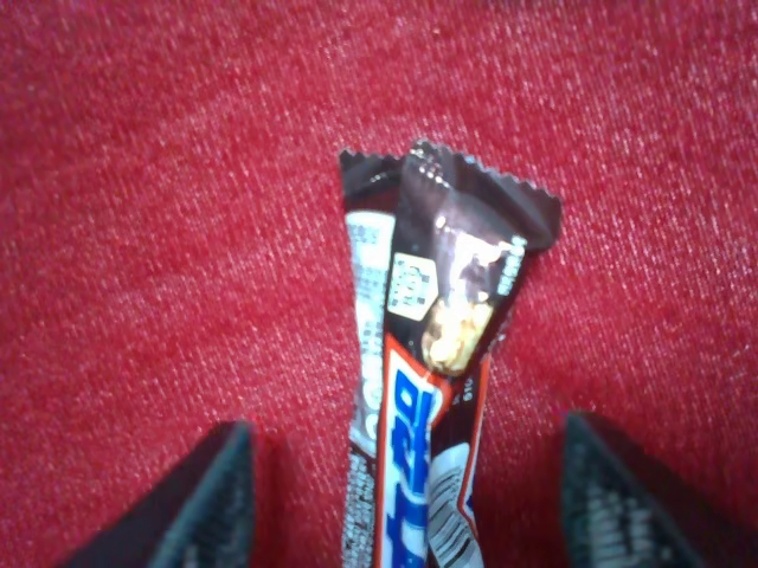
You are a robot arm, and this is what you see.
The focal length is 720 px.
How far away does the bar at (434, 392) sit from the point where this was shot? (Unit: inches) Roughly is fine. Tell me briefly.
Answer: The depth is 4 inches.
